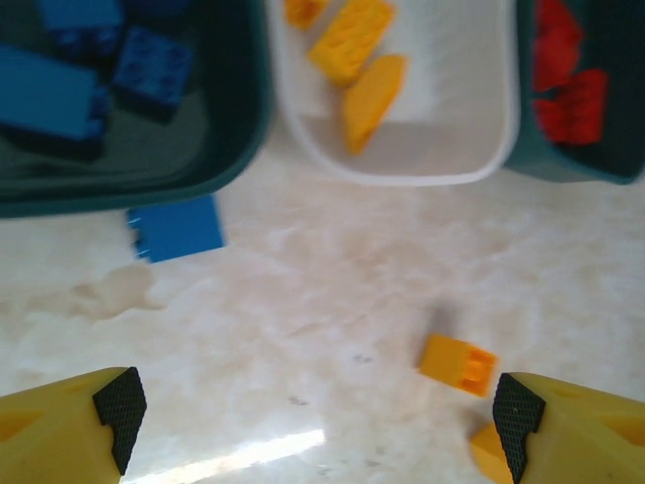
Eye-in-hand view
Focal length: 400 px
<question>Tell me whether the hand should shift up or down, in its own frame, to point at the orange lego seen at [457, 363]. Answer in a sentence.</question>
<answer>It's down in the gripper's frame.</answer>
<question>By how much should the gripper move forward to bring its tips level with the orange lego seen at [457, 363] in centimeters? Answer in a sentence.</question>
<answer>That'd be 13.7 centimeters.</answer>
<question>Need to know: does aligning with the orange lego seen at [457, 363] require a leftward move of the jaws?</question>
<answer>no</answer>
